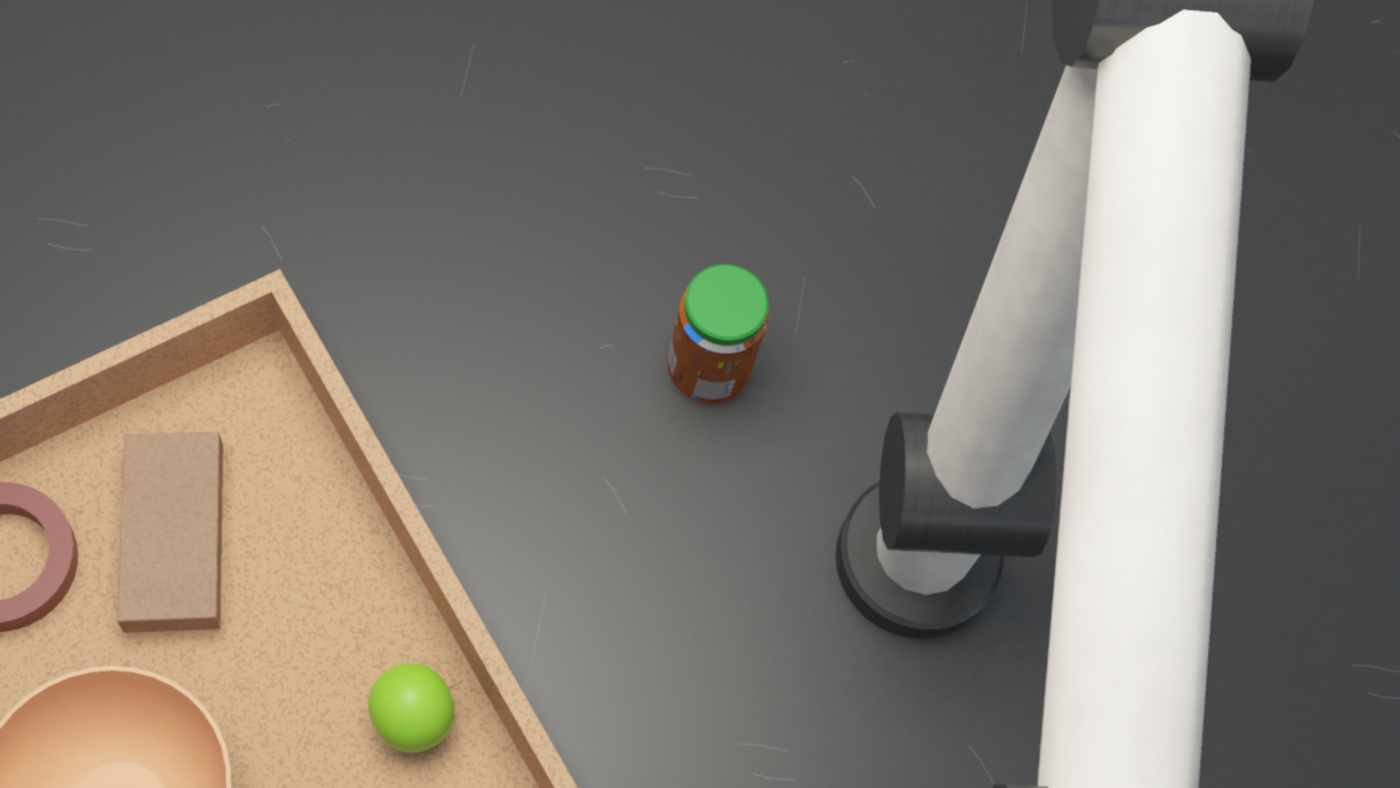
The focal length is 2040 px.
<question>Estimate the distance from the camera to point (1213, 664).</question>
<answer>Estimated at 1.62 metres.</answer>
<question>Please determine whether the box at (171, 532) is closer to the camera than point (1167, 614).</question>
<answer>No.</answer>
<question>How distant is the jar at (718, 333) from the box at (171, 532)?</question>
<answer>Just about 0.44 metres.</answer>
